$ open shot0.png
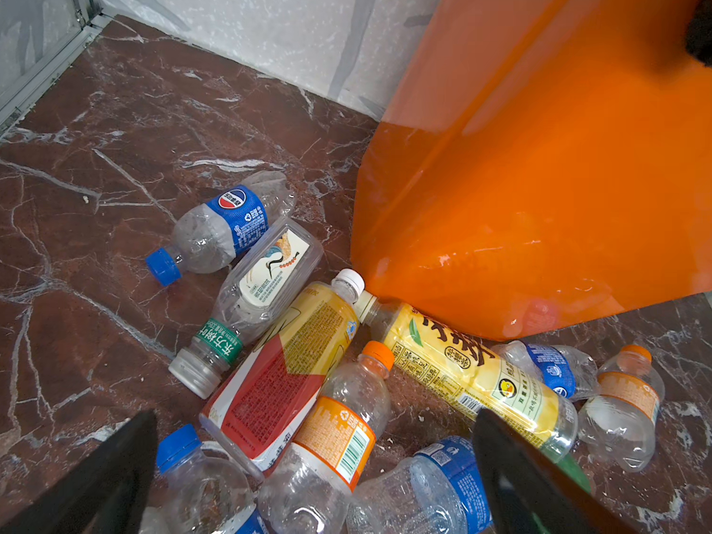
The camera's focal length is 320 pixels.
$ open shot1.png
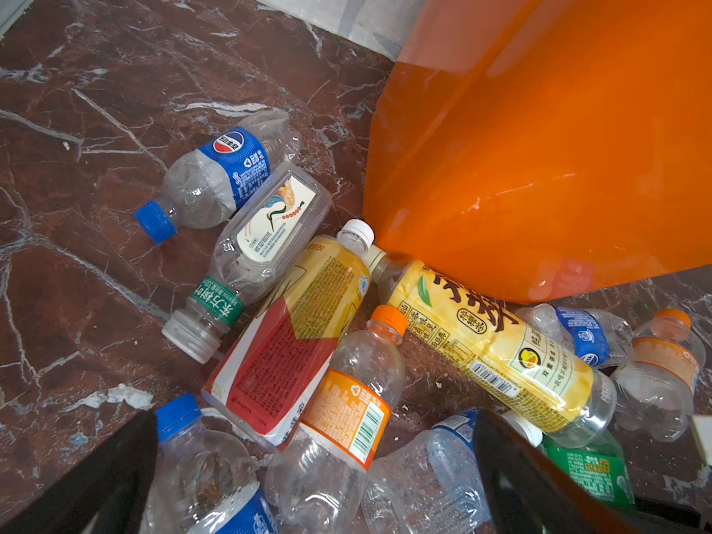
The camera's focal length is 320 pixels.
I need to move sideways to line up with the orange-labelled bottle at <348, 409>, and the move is 1.0 in to the right.
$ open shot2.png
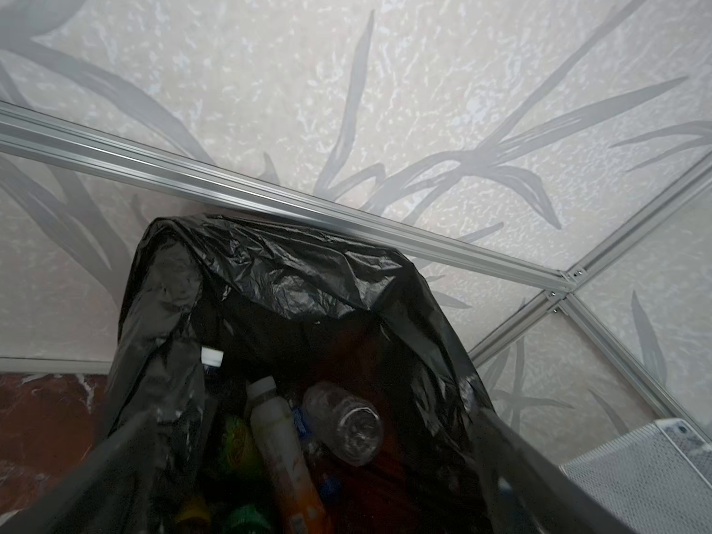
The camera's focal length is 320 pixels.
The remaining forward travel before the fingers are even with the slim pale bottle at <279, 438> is 6.9 in.
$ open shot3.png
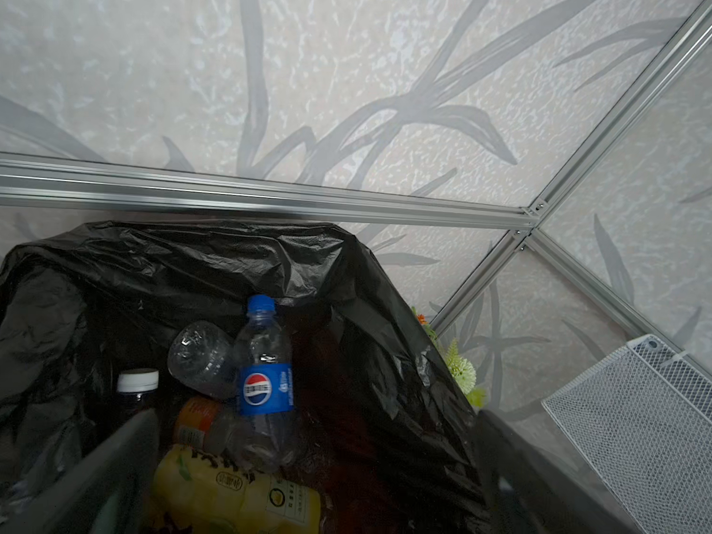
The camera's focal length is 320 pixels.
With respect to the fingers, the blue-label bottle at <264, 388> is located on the left.
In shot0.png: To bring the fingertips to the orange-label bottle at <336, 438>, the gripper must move 0.7 in to the right, 5.5 in down and 3.7 in forward.
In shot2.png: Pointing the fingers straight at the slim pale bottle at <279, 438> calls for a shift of 1.5 in to the left and 10.2 in down.
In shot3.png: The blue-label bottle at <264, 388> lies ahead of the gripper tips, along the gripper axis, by 7.2 in.
